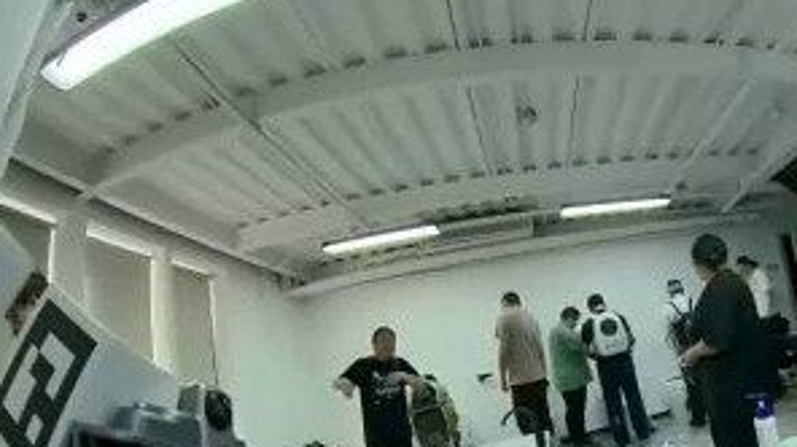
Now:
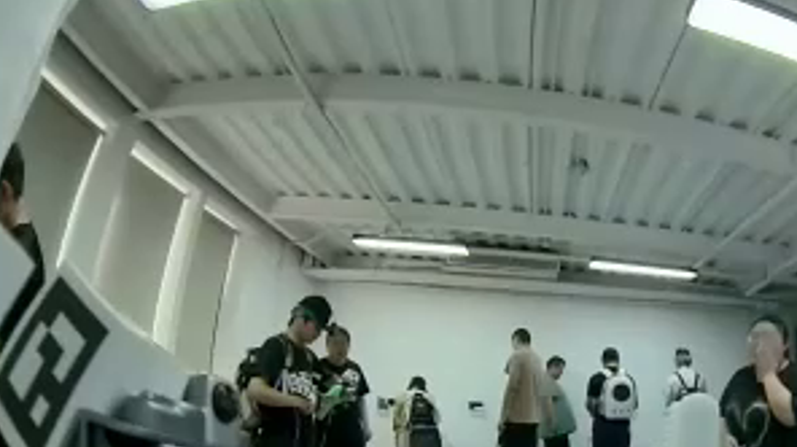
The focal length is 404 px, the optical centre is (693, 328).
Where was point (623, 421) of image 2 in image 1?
[621, 356]
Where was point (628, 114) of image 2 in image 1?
[563, 51]
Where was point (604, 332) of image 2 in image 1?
[591, 278]
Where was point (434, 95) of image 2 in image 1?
[365, 83]
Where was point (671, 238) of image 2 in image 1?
[637, 168]
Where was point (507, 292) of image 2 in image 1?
[487, 260]
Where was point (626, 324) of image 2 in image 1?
[610, 265]
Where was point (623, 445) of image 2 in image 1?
[630, 381]
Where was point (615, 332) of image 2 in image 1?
[601, 276]
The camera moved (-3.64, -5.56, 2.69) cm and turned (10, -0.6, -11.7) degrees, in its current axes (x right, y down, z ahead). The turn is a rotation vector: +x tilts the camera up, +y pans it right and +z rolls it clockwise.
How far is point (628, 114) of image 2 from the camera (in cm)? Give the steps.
Same point in image 1: (563, 51)
Lens distortion: too large to triangulate
Estimated depth ≈ 222.1 cm
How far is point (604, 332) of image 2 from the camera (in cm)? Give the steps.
Same point in image 1: (591, 278)
Lens distortion: small
Without the rotation = (591, 278) rotated by (-10, 0.6, 11.7) degrees = (601, 329)
Shift in x = 601 − 604 = -3 px, too small to triangulate
Estimated depth ≈ 471.9 cm
